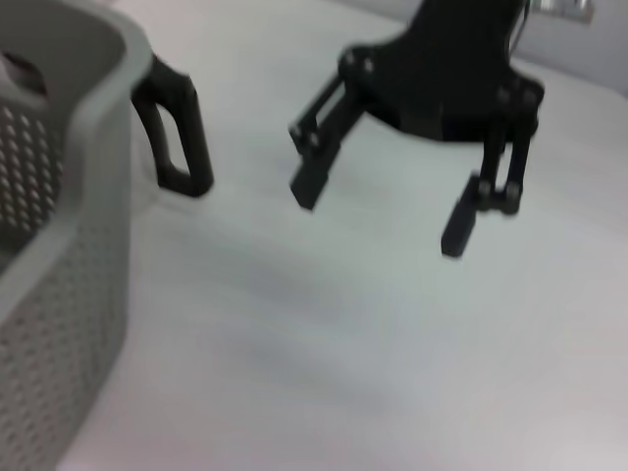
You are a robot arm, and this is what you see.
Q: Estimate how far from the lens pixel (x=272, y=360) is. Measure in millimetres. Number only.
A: 368
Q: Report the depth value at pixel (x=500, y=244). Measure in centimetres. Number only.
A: 48.6
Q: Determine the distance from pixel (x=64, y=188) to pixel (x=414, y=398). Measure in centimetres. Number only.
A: 24.5
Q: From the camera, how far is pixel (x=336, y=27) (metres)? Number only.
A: 0.702
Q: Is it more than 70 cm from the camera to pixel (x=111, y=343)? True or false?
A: False.
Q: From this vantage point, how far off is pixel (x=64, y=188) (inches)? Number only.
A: 8.4
